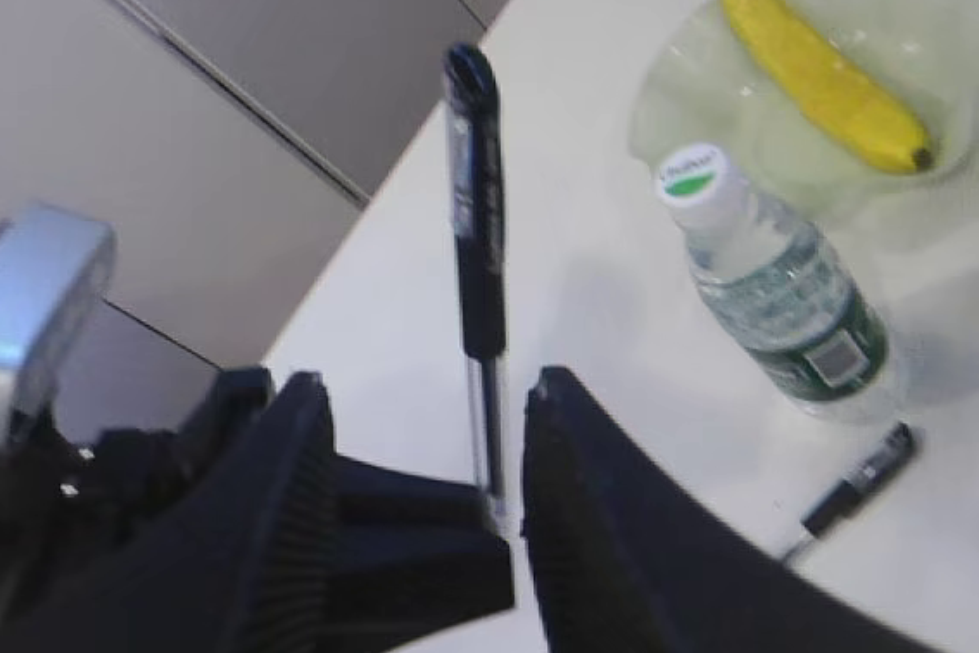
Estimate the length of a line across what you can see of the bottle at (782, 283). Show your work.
Actual size ≈ 5.8 cm
Edges: (725, 327), (831, 246)
Apparent size = √((831 − 725)² + (327 − 246)²) = 133 px
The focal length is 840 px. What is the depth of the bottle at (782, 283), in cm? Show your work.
Distance from the camera = focal length × actual size ÷ apparent size = 840 × 5.8 ÷ 133 = 36.6 cm
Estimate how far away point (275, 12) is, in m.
1.312
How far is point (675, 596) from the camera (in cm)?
6.7
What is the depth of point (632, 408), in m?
0.524
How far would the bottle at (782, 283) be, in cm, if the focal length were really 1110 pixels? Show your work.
Distance from the camera = focal length × actual size ÷ apparent size = 1110 × 5.8 ÷ 133 = 48.4 cm
